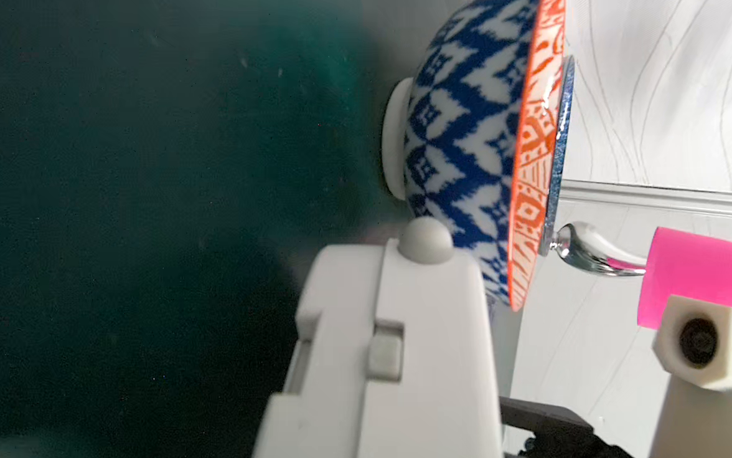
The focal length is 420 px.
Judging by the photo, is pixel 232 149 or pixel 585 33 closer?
pixel 232 149

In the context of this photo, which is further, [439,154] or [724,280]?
[724,280]

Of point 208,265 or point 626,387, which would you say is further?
point 626,387

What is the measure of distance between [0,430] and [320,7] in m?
0.109

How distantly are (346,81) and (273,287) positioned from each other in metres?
0.064

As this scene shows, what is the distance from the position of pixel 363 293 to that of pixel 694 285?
346mm

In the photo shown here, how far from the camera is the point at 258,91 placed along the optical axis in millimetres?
99

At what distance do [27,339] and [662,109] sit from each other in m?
0.694

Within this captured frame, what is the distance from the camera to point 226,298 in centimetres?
9.7

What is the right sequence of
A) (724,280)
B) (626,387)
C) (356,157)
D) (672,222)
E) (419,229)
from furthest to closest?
1. (672,222)
2. (626,387)
3. (724,280)
4. (356,157)
5. (419,229)

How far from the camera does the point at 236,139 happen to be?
94mm

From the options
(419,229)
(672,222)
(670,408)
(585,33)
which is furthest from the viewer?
(672,222)

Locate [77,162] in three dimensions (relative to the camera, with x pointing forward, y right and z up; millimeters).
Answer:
(66, -45, 10)

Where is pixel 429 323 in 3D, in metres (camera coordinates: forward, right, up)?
(0.079, 0.012, -0.017)

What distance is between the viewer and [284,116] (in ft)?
0.355

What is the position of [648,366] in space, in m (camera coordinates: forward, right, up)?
(0.709, 0.489, -0.222)

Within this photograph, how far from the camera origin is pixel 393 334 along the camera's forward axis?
80 millimetres

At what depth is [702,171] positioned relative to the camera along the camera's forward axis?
0.682m

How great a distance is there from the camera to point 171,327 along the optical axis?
85 mm

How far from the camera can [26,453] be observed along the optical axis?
64 mm

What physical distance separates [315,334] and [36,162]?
0.051 m

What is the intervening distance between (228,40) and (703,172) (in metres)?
0.837

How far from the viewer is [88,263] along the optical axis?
0.069 metres
